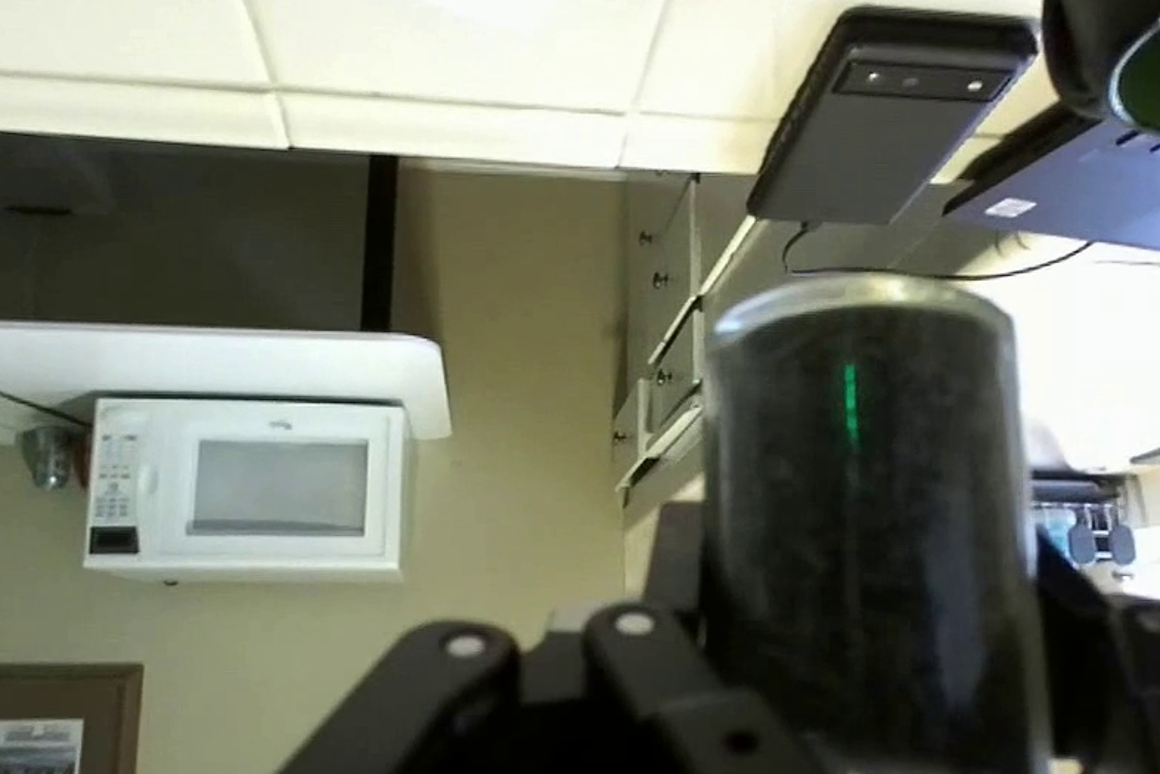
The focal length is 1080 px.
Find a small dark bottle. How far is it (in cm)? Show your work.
Position in the image: (872, 516)
Endpoints: (870, 273), (877, 772)
Size in pixels = √((877 − 870)² + (772 − 273)²) = 499 px
Actual size ≈ 6.1 cm
Distance = focal length × actual size / size in pixels = 1080 × 6.1 / 499 = 13.2 cm
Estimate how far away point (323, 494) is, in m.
1.829
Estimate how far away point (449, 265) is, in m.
2.259
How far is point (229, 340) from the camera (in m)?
1.539
